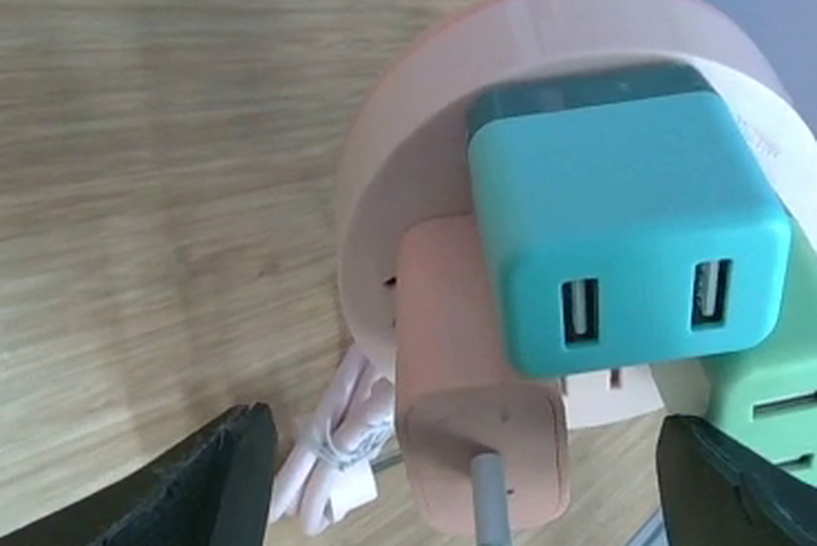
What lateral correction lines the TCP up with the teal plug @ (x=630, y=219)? 2 cm right.
